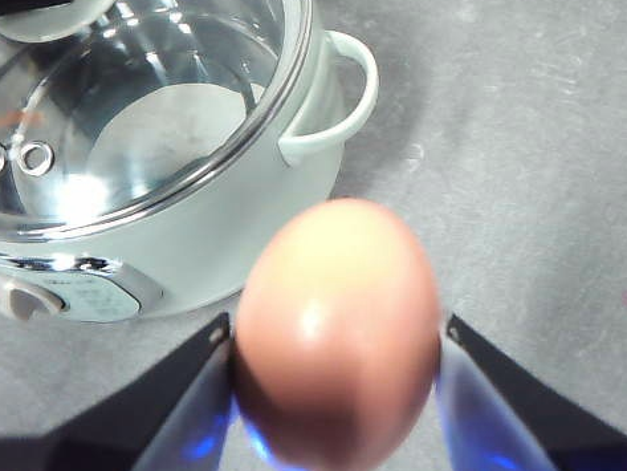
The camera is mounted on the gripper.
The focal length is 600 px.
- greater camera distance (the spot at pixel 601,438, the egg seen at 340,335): the egg seen at 340,335
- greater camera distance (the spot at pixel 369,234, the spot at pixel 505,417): the spot at pixel 369,234
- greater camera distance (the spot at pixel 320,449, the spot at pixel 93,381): the spot at pixel 93,381
